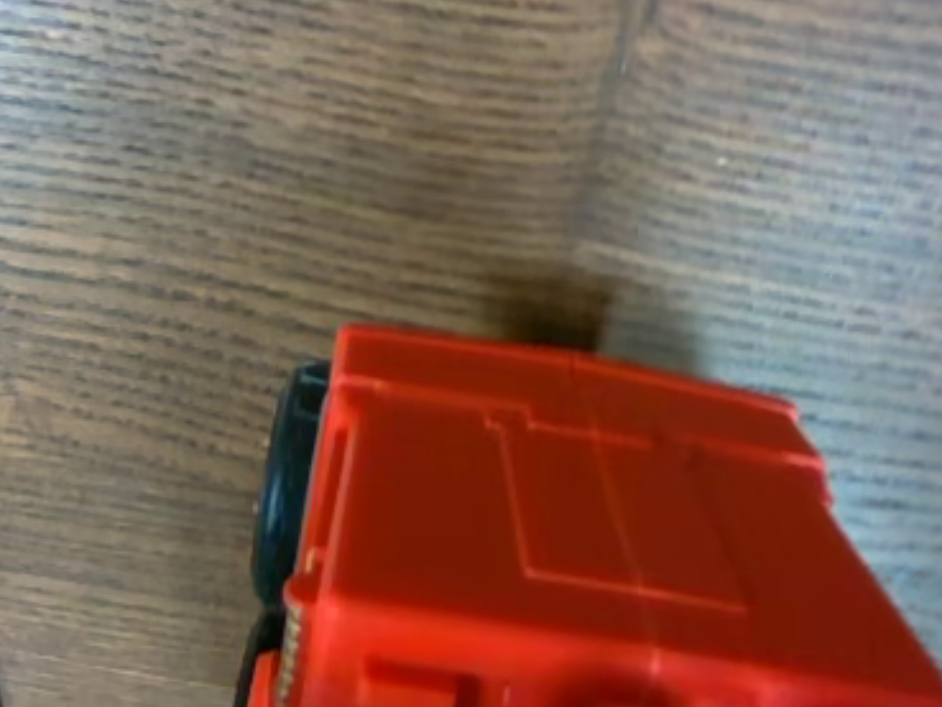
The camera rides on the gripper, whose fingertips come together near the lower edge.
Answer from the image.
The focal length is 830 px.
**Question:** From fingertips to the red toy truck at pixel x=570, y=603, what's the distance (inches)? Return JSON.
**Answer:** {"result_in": 1.7}

